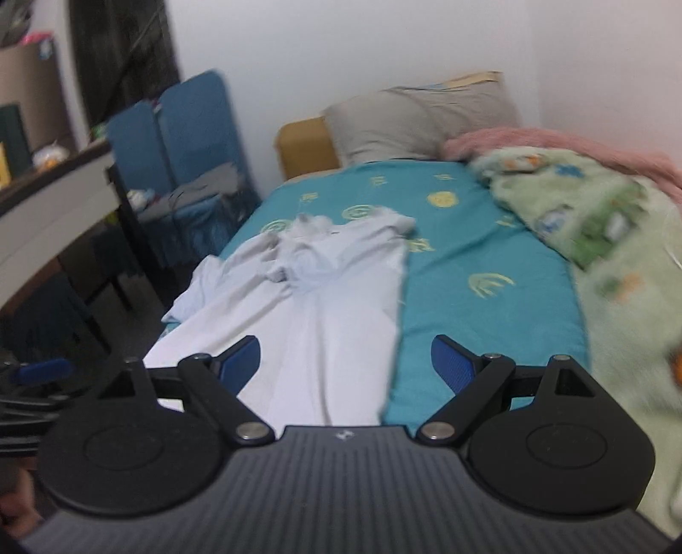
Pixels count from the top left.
The camera is separated from the surface at (125,53) by 1111 mm.
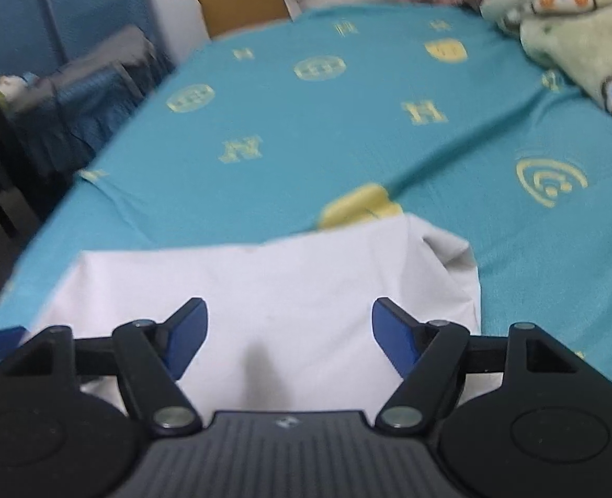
The camera is separated from the surface at (609,103) by 322 mm.
